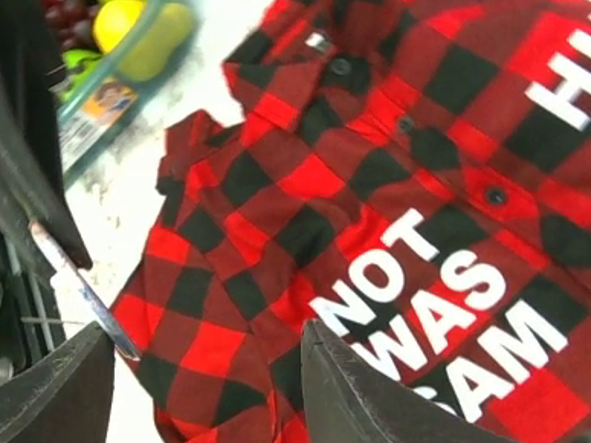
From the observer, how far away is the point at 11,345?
1.893ft

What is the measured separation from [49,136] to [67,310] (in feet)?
1.36

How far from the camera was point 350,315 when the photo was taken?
0.41m

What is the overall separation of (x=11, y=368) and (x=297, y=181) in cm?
35.3

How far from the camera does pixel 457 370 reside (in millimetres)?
367

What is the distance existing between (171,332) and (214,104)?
0.21 meters

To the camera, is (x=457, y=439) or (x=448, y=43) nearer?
(x=457, y=439)

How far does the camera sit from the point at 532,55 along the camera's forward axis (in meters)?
0.37

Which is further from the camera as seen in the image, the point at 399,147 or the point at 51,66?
the point at 399,147

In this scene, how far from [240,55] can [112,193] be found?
182mm

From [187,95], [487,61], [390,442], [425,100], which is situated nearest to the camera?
[390,442]

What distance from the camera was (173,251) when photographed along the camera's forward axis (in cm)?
48.7

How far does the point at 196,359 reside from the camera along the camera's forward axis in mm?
434

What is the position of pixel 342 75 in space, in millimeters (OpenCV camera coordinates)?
(34, -109, 464)

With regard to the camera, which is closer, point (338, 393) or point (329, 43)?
point (338, 393)

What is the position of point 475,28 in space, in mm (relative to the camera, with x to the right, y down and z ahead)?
(111, -120, 394)

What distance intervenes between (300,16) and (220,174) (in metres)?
0.15

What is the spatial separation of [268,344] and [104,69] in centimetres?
27.1

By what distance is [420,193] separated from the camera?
0.40 meters

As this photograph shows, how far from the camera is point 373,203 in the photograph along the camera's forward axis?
0.42 metres

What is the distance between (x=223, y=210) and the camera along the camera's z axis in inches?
18.01

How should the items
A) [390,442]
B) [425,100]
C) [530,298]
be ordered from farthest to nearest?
[425,100] > [530,298] > [390,442]

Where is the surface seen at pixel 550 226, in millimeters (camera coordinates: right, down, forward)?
(147, 4, 365)
